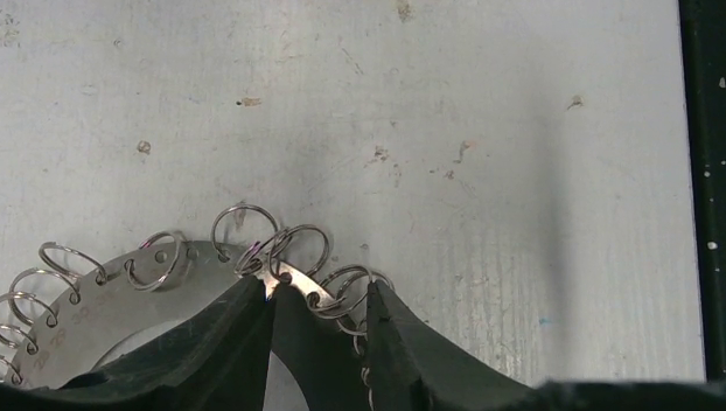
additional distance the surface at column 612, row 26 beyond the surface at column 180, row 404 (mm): 123
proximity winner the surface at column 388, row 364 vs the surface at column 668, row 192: surface at column 388, row 364
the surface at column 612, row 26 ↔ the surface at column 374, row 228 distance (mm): 113
